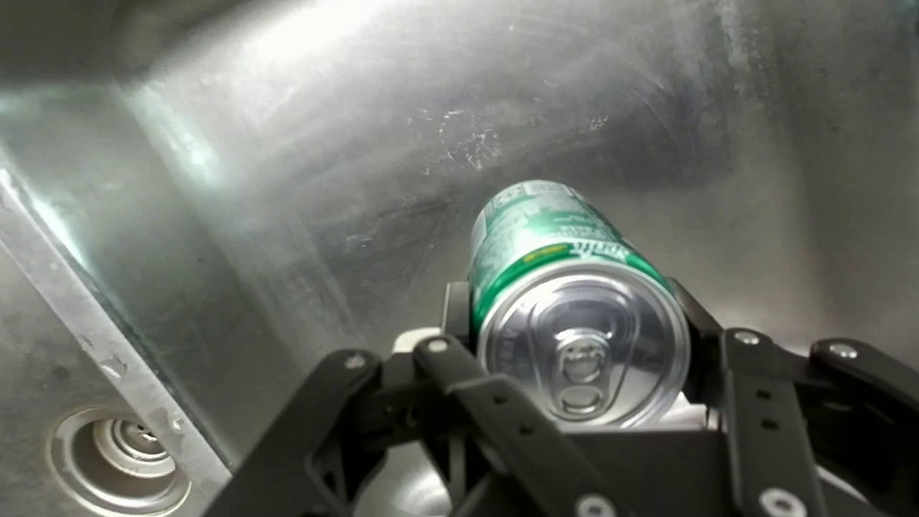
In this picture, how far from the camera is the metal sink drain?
roughly 453 mm
